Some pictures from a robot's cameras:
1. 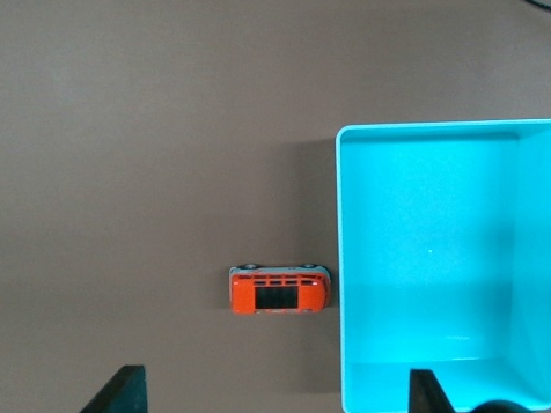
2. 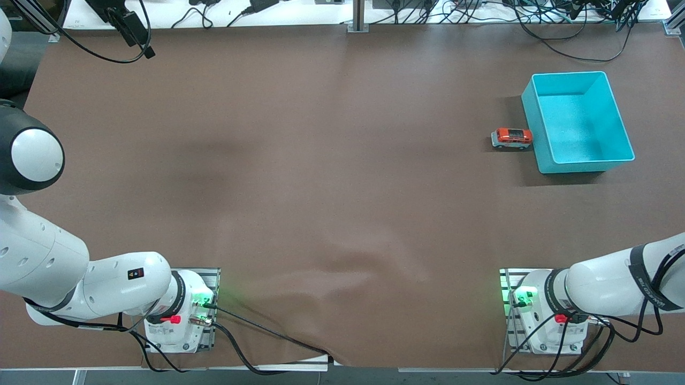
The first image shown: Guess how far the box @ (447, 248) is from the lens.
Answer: Depth: 55.2 cm.
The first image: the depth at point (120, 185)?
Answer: Approximately 57.3 cm.
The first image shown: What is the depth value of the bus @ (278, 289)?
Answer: Looks like 52.1 cm.
